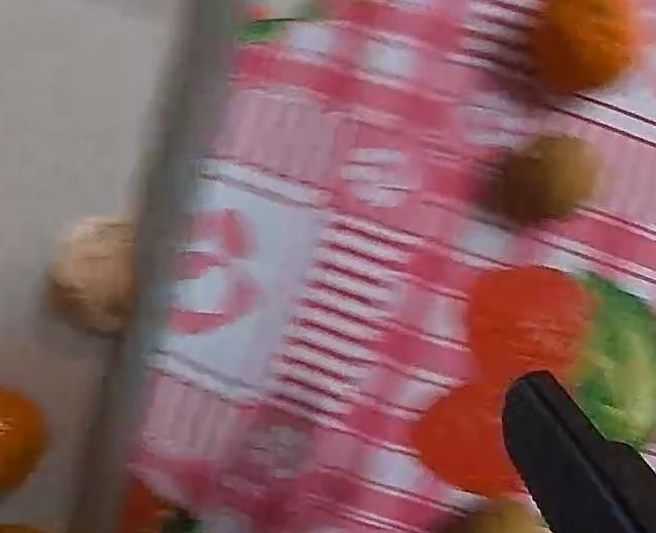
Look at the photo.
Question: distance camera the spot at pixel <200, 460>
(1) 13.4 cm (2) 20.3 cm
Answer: 2

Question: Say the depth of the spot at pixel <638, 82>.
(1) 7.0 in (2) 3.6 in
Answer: 1

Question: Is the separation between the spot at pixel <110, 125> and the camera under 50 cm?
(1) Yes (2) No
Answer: 1

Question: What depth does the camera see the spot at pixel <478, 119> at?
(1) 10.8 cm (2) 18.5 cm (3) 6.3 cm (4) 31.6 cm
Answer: 2

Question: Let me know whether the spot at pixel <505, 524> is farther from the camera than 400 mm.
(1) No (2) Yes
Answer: 1

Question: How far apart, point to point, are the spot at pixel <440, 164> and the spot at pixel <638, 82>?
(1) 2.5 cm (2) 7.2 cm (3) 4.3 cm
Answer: 2

